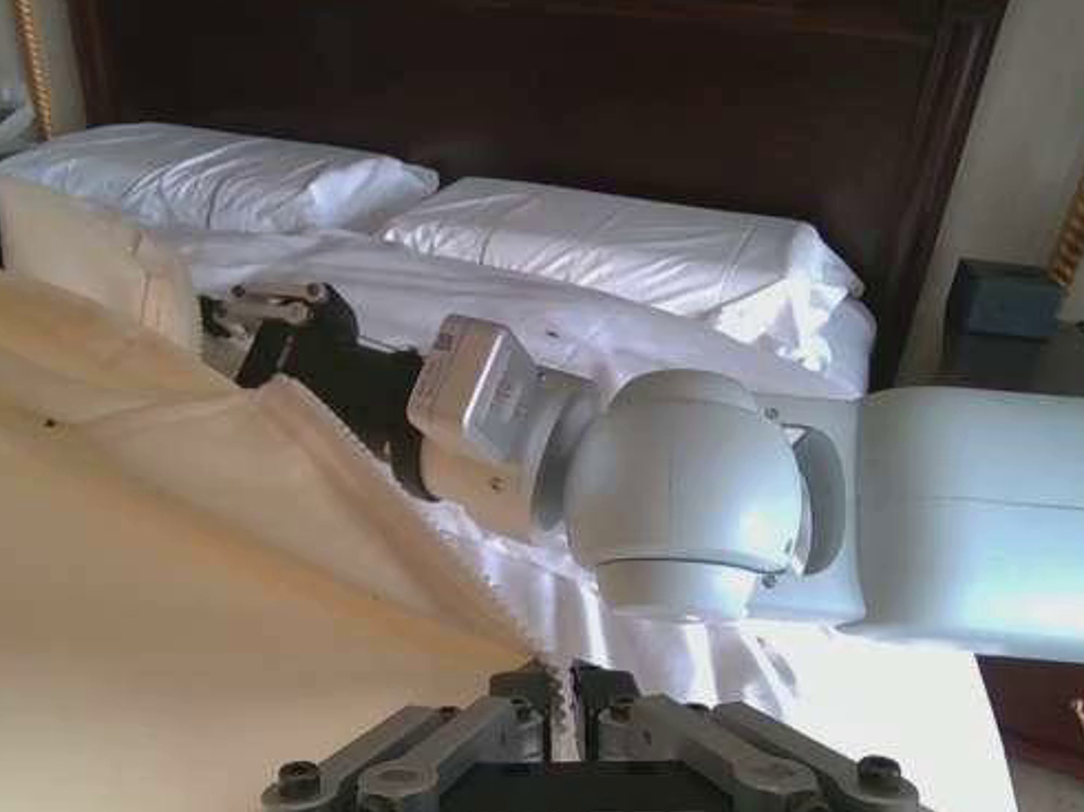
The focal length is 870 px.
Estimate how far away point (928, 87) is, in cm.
136.7
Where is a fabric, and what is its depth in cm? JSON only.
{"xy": [762, 279], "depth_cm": 123.4}
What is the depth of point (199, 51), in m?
1.89
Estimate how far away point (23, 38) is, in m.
2.12
